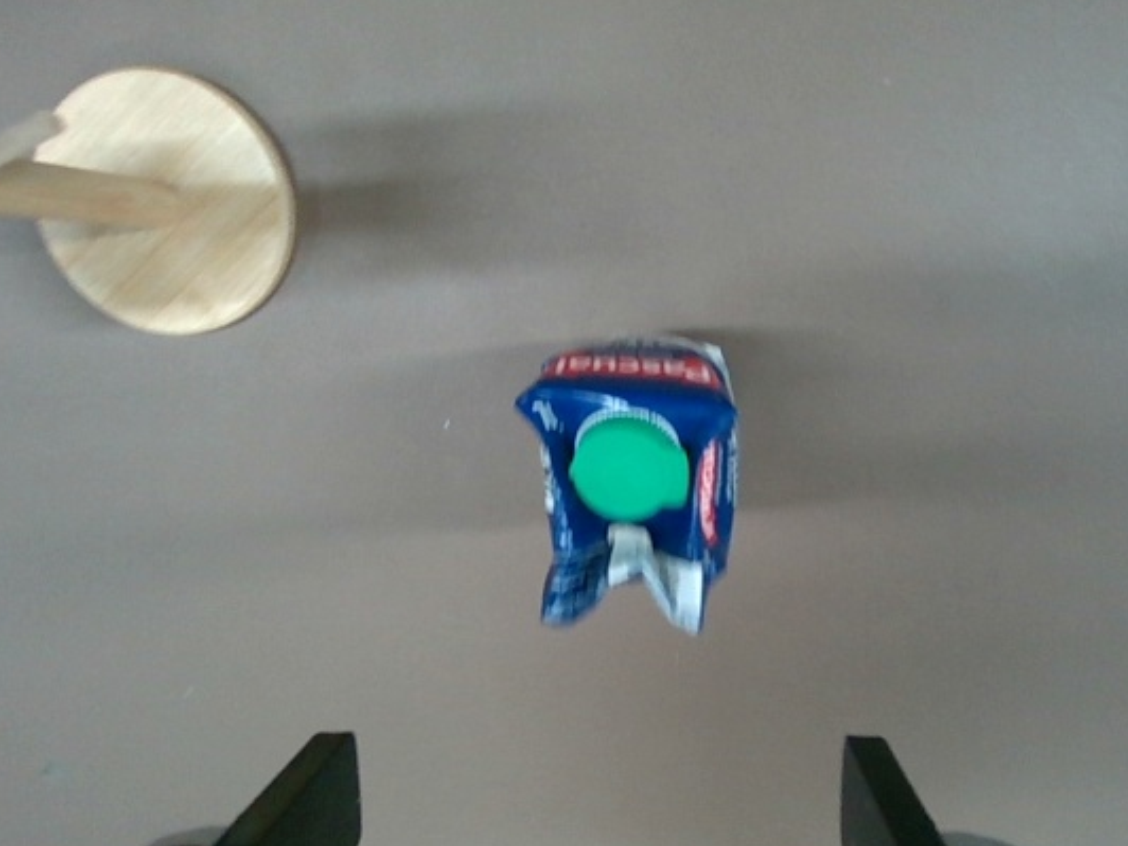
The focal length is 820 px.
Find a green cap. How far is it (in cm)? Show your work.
Position in the image: (628, 469)
Edges: (574, 488), (681, 448)
Apparent span = √((681 − 574)² + (488 − 448)²) = 114 px
Real span ≈ 3.5 cm
Depth = focal length × real span / apparent span = 820 × 3.5 / 114 = 25.2 cm
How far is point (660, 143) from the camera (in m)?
0.401
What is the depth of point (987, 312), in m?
0.420
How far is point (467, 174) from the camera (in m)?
0.406
